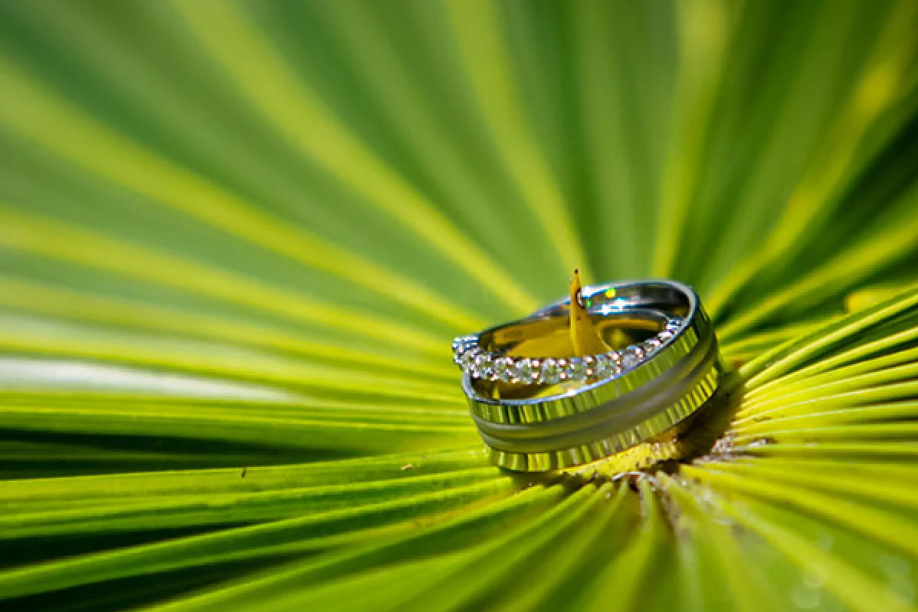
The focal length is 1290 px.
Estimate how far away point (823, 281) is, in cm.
11.5
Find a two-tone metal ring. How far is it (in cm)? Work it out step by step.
Position in the image: (591, 385)
Endpoints: (471, 411), (714, 340)
Apparent span = sqrt((714 - 471)^2 + (411 - 340)^2) = 253 px
Real span: about 2.1 cm
Depth = focal length * real span / apparent span = 1290 * 2.1 / 253 = 10.7 cm
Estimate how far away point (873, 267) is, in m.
0.114
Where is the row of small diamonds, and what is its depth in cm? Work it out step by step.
Position in the image: (554, 366)
Endpoints: (457, 366), (672, 341)
Apparent span = sqrt((672 - 457)^2 + (366 - 341)^2) = 216 px
Real span: about 1.9 cm
Depth = focal length * real span / apparent span = 1290 * 1.9 / 216 = 11.3 cm
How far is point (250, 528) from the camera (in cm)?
9.5
